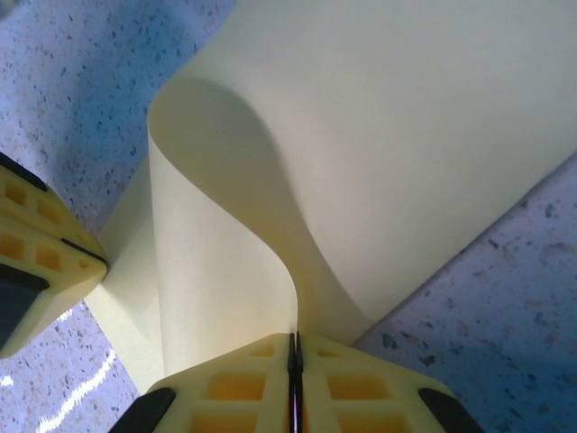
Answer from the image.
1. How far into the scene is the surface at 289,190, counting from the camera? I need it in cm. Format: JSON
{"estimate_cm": 10.0}
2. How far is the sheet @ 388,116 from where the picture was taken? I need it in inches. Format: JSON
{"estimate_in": 3.4}
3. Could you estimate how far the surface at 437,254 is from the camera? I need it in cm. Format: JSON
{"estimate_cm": 8.3}
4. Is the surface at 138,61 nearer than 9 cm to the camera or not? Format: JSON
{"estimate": false}
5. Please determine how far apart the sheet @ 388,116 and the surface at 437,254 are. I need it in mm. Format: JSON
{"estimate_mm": 36}
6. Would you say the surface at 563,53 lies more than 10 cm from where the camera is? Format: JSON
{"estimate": false}
